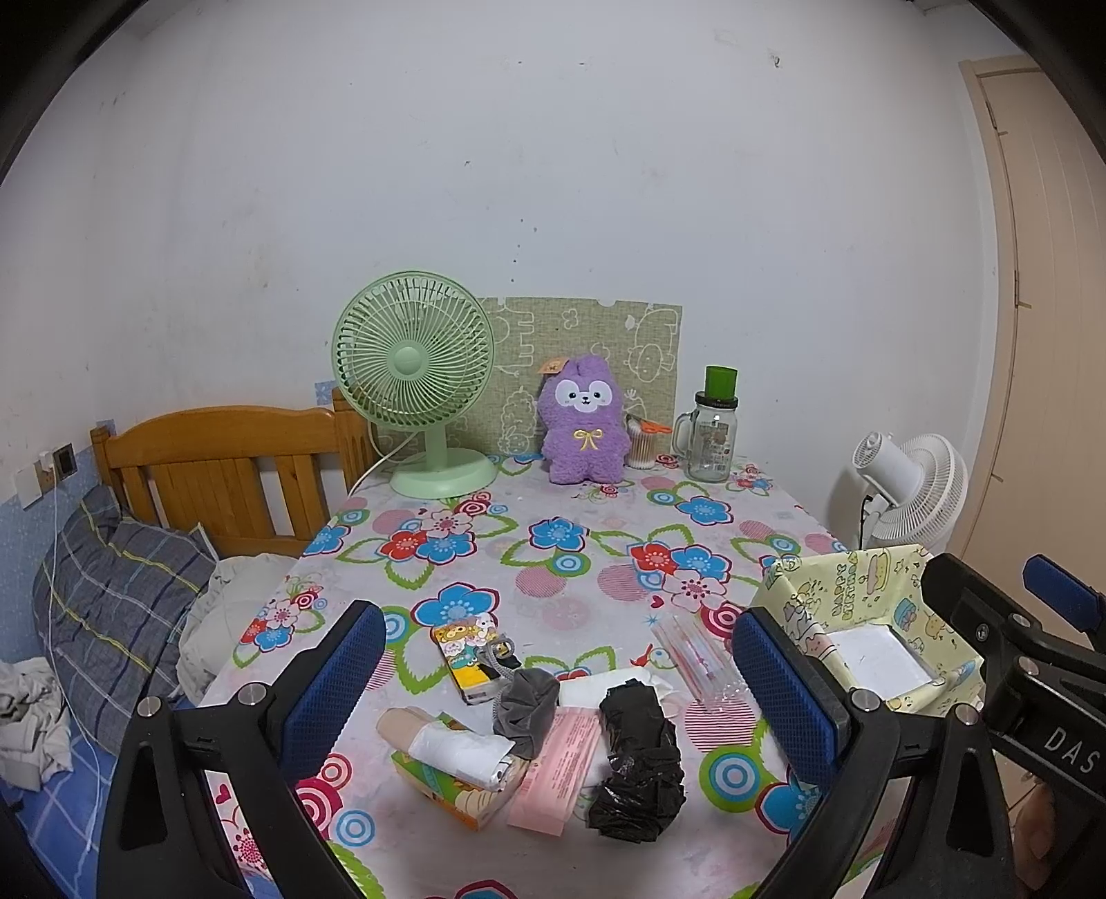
### In the camera view, does sliding the green fan seen at x=413, y=338 away from the purple plush seen at x=585, y=445 mean moving it right or left?
left

### When swapping the purple plush seen at x=585, y=445 and the green fan seen at x=413, y=338, which object travels toward the left of the frame: the purple plush seen at x=585, y=445 or the green fan seen at x=413, y=338?
the purple plush

### Sorting objects by depth in ascending order, with depth measured from the camera, which comes first, the green fan seen at x=413, y=338 or the gray pouch seen at x=527, y=700?
the gray pouch

